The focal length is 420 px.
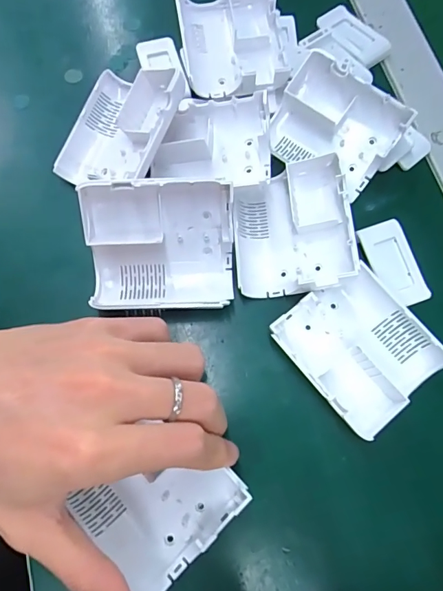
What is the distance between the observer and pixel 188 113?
276 millimetres

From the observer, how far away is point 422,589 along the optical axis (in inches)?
8.49

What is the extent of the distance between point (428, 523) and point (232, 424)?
11.8 cm

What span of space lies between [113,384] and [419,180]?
24.4cm

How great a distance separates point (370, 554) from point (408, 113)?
25.5 centimetres

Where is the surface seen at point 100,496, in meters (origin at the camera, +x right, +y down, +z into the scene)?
(-0.061, 0.102, 0.214)

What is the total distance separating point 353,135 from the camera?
282mm

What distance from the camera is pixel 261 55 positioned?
29.8cm

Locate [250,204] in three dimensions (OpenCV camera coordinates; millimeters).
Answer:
(18, -59, 272)

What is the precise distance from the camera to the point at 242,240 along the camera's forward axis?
0.863 feet

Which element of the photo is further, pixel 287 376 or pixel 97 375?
pixel 287 376

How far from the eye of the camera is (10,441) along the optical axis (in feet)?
0.52

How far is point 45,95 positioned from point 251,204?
0.551 feet

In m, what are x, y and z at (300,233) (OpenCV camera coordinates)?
(0.049, -0.038, 0.258)

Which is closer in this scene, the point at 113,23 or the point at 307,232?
the point at 307,232

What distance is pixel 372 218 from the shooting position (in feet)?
0.90

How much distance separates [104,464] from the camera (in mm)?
155

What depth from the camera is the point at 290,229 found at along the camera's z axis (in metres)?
0.26

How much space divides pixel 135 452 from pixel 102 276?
109 mm

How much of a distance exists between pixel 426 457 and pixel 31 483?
20.5 centimetres

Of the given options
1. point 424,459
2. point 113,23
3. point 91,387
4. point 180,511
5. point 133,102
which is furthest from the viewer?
point 113,23

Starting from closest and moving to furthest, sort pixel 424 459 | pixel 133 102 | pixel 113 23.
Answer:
pixel 424 459
pixel 133 102
pixel 113 23
